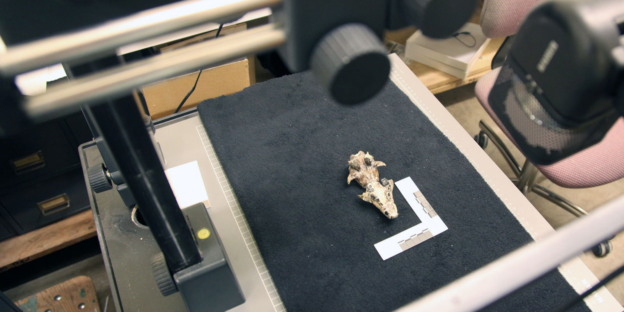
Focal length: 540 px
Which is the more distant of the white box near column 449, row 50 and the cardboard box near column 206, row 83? The white box is further.
